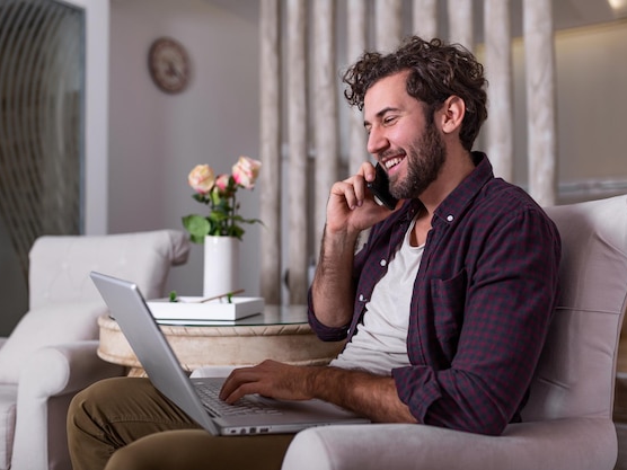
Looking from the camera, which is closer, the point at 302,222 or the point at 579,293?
the point at 579,293

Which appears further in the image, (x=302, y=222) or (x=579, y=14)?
(x=579, y=14)

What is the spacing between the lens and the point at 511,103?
2799mm

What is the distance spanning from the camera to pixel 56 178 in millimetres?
3742

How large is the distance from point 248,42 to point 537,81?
3130 mm

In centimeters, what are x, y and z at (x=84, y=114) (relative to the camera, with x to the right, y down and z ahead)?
(-119, -63, 381)

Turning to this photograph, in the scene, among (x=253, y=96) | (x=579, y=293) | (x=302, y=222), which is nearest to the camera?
(x=579, y=293)

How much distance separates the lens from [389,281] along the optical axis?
1.54 meters

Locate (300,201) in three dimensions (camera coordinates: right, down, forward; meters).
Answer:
(-0.06, -0.15, 3.24)

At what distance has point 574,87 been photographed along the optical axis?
6035 millimetres

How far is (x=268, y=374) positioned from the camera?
51.7 inches

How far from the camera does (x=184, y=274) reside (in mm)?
4747

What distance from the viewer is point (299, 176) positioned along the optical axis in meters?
3.24

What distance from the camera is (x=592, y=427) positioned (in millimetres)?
1226

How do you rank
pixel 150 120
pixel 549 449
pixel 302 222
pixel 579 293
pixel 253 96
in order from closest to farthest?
pixel 549 449
pixel 579 293
pixel 302 222
pixel 150 120
pixel 253 96

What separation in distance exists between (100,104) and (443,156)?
2.80 meters

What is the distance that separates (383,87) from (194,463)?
83 cm

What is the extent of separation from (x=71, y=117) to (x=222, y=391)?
2.83 metres

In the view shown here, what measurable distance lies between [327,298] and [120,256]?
54.5 inches

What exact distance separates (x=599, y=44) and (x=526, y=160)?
1.10 m

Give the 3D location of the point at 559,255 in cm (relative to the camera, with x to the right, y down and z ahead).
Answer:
(43, 4, 125)

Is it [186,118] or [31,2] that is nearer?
[31,2]

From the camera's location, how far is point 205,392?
56.0 inches
